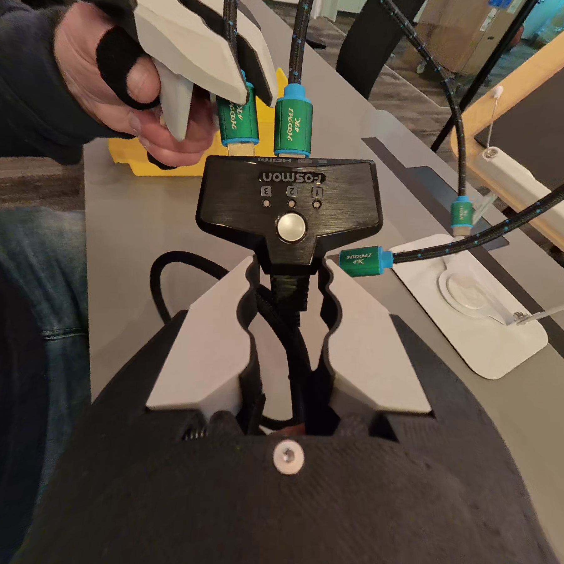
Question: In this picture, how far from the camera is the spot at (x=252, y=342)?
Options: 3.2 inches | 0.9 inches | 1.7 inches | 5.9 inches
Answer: 3.2 inches

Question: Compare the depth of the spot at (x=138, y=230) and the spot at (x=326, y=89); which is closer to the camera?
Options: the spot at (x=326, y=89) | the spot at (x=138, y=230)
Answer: the spot at (x=138, y=230)

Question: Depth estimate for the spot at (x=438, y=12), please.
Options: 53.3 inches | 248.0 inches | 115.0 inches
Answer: 115.0 inches

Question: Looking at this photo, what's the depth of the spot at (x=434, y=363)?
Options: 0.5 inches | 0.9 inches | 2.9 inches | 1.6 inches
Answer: 2.9 inches

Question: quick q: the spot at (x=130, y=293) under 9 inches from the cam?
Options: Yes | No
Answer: No

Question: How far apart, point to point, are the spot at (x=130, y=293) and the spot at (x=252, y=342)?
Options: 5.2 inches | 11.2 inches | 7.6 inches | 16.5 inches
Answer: 11.2 inches

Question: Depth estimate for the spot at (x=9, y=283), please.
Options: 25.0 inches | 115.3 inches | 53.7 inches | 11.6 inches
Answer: 11.6 inches

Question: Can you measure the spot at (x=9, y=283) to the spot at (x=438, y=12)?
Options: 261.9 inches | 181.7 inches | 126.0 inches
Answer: 181.7 inches

